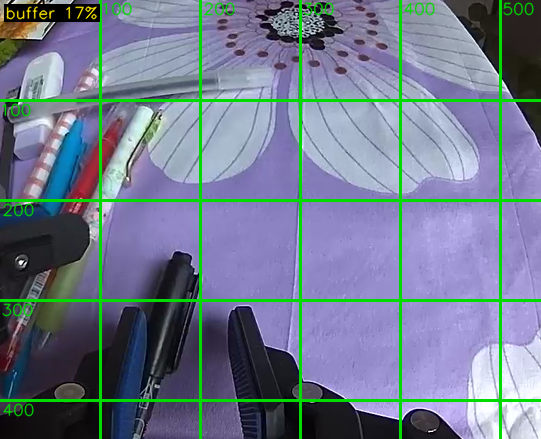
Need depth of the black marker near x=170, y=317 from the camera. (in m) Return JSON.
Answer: {"result_m": 0.126}
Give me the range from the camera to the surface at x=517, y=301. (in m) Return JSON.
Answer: {"result_m": 0.128}
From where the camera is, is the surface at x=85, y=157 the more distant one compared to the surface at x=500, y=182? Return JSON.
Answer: {"result": true}
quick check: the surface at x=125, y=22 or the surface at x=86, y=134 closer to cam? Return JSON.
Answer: {"result": "surface at x=86, y=134"}
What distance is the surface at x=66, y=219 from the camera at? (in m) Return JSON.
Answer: {"result_m": 0.128}
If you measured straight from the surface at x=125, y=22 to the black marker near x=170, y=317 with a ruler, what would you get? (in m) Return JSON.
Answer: {"result_m": 0.218}
